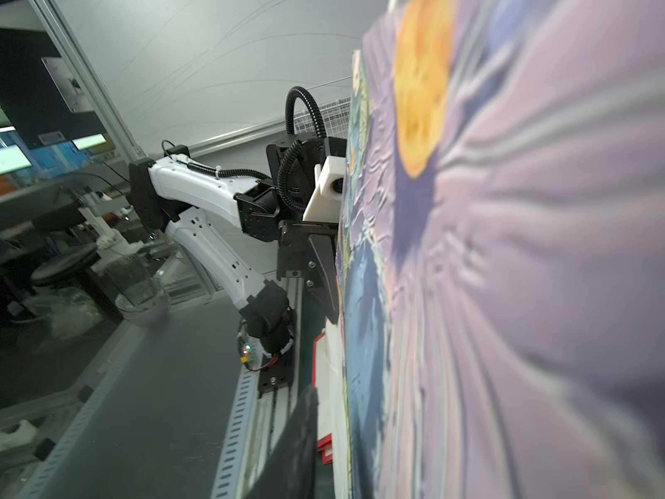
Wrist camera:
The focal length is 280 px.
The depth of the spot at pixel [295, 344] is 24.7 inches.
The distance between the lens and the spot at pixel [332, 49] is 25.5 inches.
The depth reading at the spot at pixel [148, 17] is 23.7 inches.
